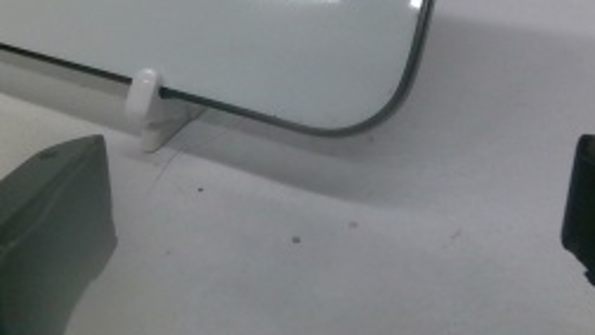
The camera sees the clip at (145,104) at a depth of 8.2 inches.
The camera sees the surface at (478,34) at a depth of 11.3 inches.
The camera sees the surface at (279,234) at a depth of 7.4 inches.
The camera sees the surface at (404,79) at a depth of 7.0 inches.
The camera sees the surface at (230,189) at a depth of 8.1 inches.
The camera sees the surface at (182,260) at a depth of 7.1 inches.
